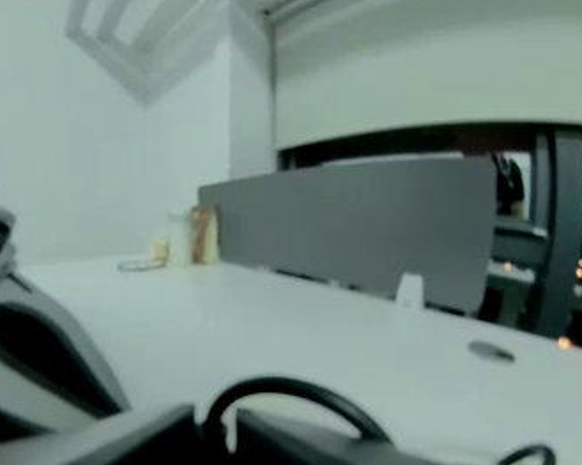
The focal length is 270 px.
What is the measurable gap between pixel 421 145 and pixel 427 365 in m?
0.758

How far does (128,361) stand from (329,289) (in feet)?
1.406

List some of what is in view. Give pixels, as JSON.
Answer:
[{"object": "black cord", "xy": [291, 384]}]

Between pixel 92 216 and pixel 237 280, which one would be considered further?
pixel 92 216

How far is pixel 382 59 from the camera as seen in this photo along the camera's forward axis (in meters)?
0.783

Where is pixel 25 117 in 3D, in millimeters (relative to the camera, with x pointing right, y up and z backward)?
(-1237, 656, -884)

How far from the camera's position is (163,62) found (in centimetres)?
126.0

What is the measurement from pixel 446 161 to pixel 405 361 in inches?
12.72

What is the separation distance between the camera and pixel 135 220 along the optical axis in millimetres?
1350

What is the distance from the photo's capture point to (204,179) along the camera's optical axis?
1006 mm

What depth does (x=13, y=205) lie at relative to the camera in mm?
849

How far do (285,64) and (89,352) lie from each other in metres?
1.172

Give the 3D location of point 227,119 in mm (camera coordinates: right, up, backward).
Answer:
(-207, 405, -912)

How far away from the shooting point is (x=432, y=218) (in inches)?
17.73

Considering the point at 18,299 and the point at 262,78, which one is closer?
the point at 18,299

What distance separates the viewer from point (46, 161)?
0.977 meters

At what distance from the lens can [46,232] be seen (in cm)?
97.9

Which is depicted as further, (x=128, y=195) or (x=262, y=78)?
(x=128, y=195)
